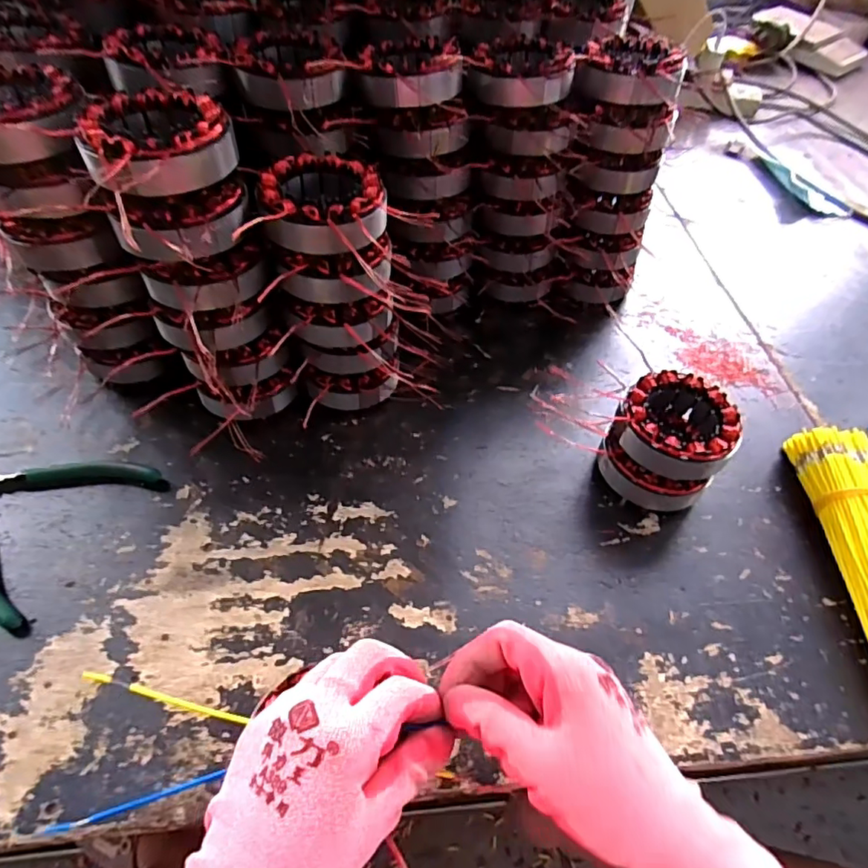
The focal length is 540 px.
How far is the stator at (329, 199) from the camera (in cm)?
37.8
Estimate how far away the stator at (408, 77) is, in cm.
43.8
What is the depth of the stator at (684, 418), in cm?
42.5
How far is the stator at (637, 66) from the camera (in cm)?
45.9
